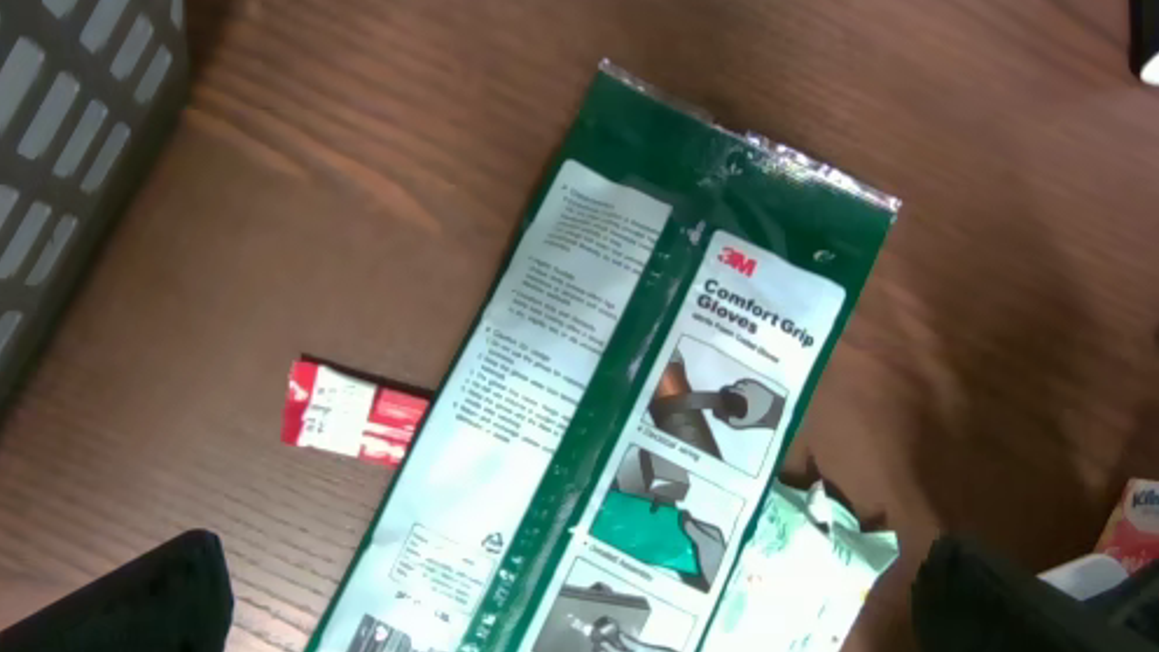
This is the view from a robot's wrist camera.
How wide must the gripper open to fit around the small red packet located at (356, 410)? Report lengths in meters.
approx. 0.033 m
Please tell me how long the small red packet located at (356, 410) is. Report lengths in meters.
approx. 0.053 m
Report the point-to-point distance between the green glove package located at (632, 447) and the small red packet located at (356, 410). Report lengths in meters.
approx. 0.111 m
